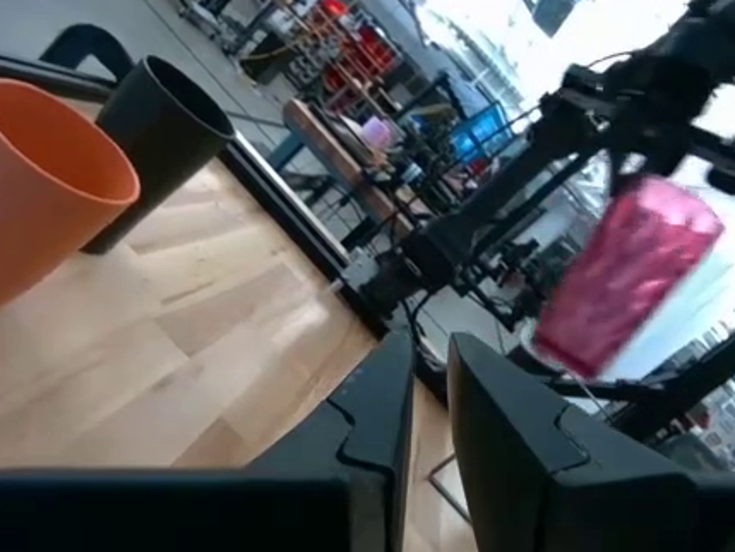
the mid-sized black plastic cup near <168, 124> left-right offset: Left: 0.148 m.
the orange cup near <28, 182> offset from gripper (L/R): Left: 0.158 m.
